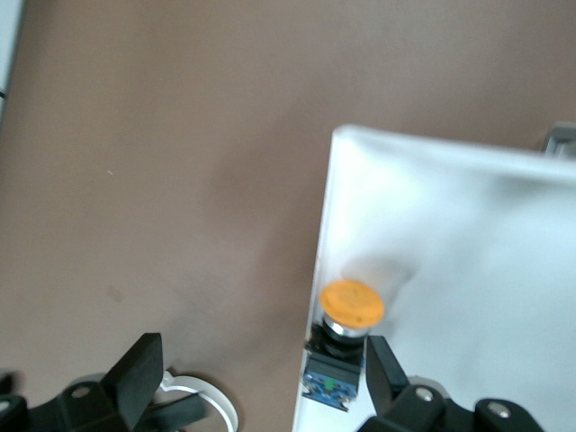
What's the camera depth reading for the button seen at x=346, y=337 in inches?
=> 7.3
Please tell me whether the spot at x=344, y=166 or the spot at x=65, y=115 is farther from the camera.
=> spot at x=65, y=115
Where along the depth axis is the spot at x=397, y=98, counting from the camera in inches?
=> 14.8
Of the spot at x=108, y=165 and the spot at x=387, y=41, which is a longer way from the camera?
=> spot at x=108, y=165
